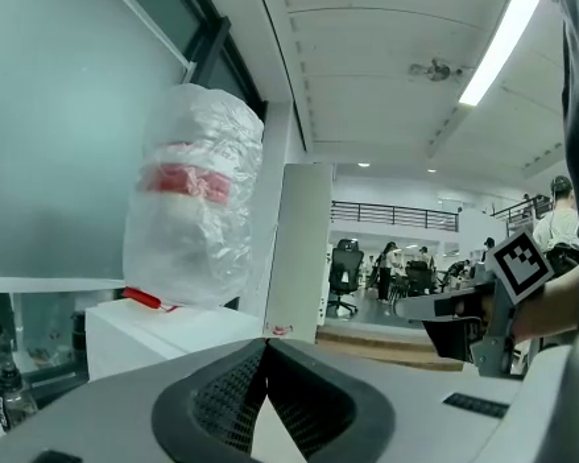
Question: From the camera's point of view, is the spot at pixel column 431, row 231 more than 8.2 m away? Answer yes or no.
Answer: No.

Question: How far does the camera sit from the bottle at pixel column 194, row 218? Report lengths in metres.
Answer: Roughly 0.311 m.

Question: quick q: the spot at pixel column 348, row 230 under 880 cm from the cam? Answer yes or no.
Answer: Yes.

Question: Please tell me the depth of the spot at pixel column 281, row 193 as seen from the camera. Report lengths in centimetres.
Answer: I'd say 190.4 cm.

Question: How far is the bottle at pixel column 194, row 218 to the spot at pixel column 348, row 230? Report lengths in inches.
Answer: Close to 194.0 in.

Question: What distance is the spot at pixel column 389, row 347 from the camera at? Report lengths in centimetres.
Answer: Approximately 257.1 cm.

